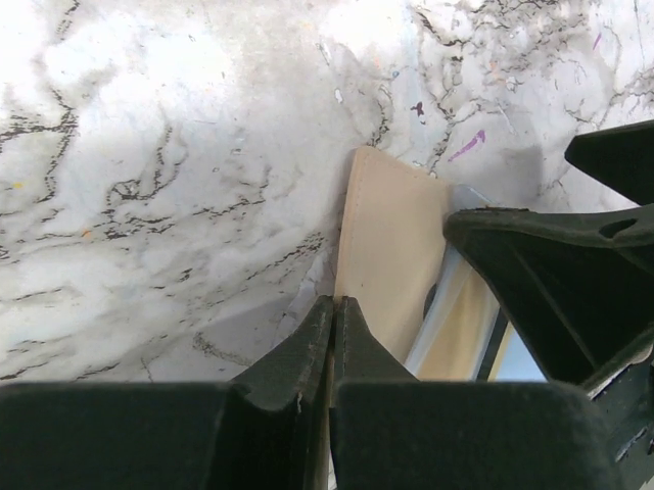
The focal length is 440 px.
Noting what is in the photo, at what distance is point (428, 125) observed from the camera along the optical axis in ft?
0.593

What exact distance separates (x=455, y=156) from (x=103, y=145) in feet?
0.443

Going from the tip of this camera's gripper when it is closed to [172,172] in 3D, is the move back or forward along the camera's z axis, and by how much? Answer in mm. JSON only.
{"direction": "back", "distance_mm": 18}

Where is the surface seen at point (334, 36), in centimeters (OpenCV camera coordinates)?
(0.3, -7.2, 15.3)

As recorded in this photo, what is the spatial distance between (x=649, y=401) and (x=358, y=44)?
14.41 inches

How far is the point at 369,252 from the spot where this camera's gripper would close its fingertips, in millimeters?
26

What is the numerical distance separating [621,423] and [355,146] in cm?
31.2

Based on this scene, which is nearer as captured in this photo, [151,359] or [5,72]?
[5,72]

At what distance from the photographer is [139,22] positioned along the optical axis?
12.2cm

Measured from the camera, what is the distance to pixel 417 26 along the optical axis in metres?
0.171

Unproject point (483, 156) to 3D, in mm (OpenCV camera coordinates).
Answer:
(73, -41, 200)

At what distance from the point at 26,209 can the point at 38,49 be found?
0.039m

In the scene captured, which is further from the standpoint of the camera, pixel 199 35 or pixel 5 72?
pixel 199 35

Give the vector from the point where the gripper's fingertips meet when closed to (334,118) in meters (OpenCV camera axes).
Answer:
(-0.001, -0.065, 0.008)

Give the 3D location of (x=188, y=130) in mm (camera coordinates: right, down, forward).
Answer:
(-40, -33, 132)

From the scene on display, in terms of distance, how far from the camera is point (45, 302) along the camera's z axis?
4.69 inches

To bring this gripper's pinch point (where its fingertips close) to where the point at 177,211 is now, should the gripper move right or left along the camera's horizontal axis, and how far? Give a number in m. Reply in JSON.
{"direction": "left", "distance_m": 0.047}

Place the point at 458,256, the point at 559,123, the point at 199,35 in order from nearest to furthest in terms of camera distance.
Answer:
the point at 199,35 < the point at 458,256 < the point at 559,123

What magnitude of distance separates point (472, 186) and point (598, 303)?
8.2cm

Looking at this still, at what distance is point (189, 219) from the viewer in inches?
5.33

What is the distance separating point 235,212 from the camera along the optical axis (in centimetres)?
14.2

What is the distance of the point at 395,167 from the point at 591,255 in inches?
2.96

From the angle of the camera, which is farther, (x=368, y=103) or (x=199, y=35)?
(x=368, y=103)

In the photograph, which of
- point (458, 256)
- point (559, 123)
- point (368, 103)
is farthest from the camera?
point (559, 123)

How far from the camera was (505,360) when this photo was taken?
0.218 meters

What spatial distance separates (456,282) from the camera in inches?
7.56

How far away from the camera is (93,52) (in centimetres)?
11.8
